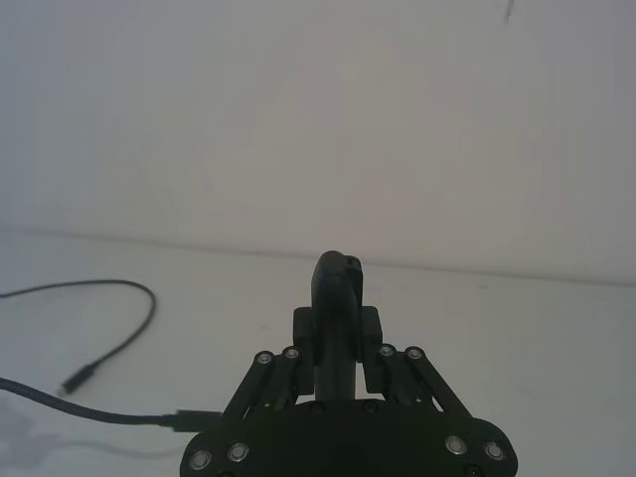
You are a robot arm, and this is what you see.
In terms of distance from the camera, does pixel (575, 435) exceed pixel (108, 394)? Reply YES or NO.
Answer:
NO
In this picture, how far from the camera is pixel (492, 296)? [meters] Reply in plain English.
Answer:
Somewhere near 0.468 m.
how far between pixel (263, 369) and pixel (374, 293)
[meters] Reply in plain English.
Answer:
About 0.362 m, straight-line.
